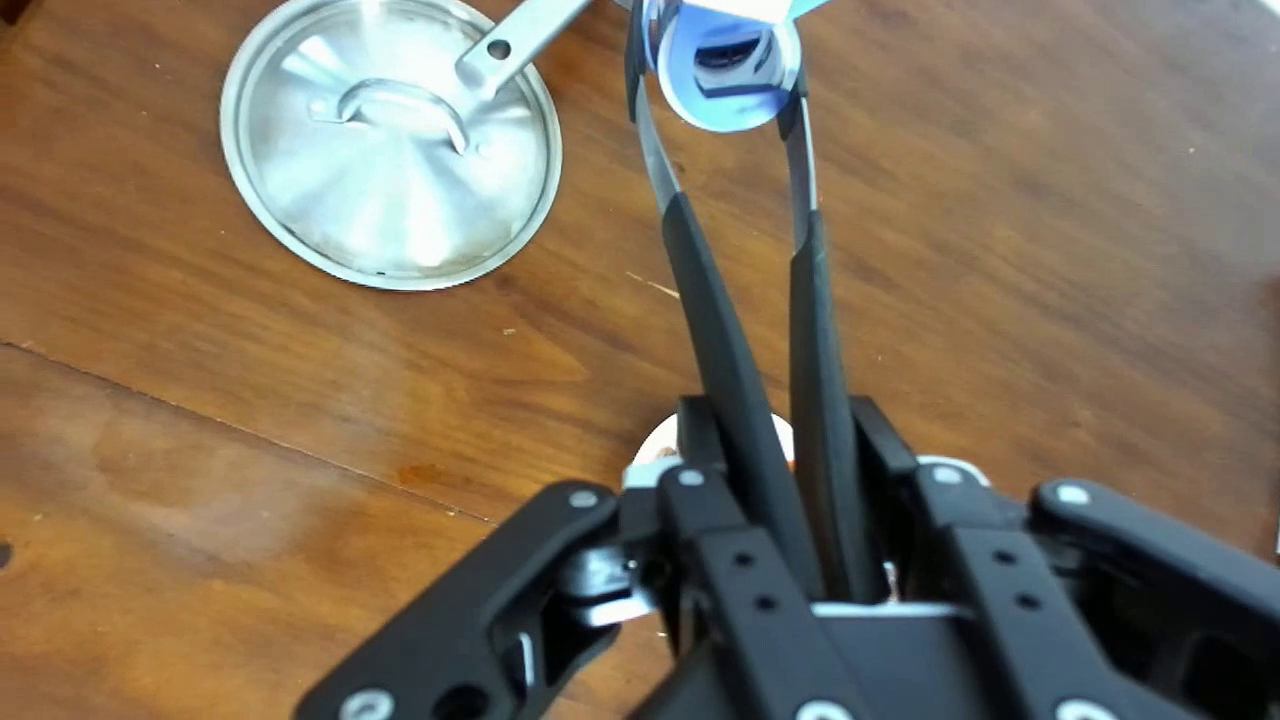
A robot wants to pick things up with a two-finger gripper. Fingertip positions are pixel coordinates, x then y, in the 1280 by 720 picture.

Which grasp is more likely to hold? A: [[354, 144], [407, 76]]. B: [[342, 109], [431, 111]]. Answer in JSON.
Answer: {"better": "A", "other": "finger_hits_object"}

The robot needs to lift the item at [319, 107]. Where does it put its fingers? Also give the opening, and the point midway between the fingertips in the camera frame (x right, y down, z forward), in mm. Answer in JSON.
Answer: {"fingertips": [[358, 141], [431, 87]], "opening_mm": 55, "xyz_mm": [-143, -144, 423]}

